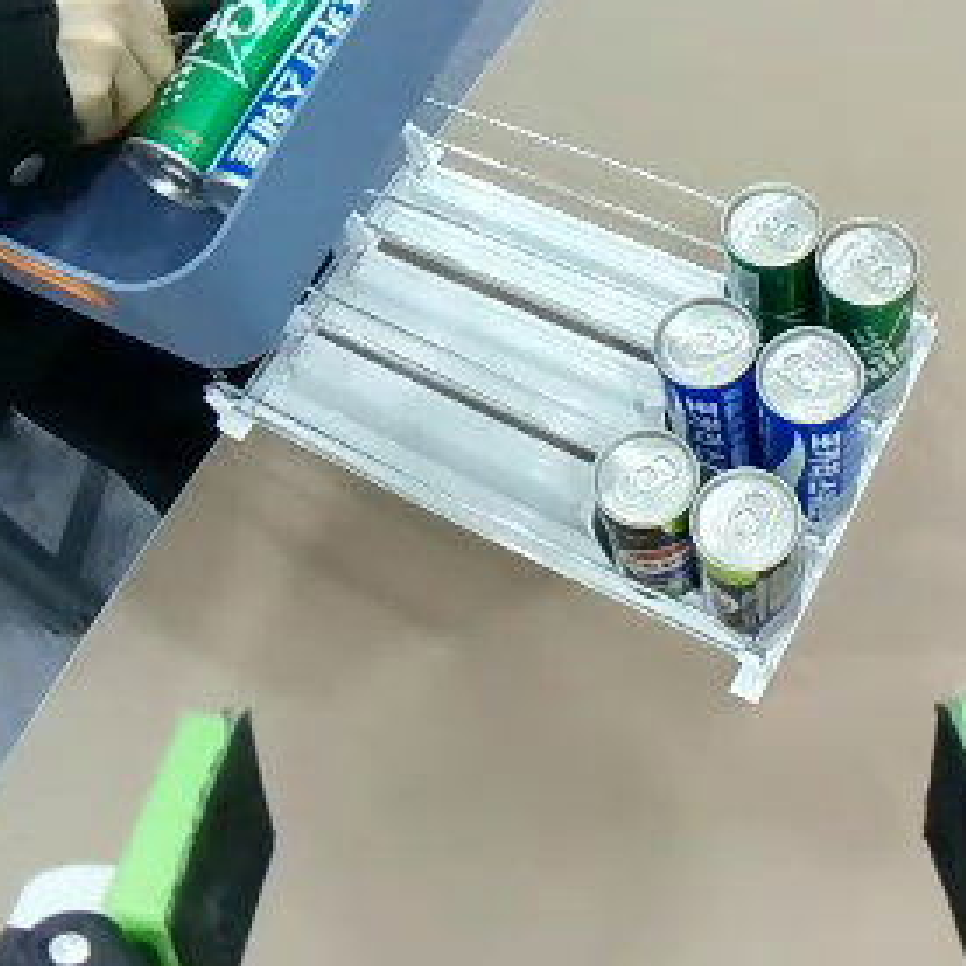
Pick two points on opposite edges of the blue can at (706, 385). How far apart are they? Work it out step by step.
Physical size: about 4.2 cm
Edge pixels: (666, 385), (754, 385)
Apparent size = 754 - 666 = 88 px
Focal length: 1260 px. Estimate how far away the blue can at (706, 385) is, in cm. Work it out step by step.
Distance = focal length * physical size / apparent size = 1260 * 4.2 / 88 = 60.1 cm
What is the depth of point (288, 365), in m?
0.790
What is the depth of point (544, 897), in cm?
61.7
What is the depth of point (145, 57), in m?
0.533
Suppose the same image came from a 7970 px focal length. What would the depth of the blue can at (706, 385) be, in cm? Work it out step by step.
Distance = focal length * physical size / apparent size = 7970 * 4.2 / 88 = 380.4 cm
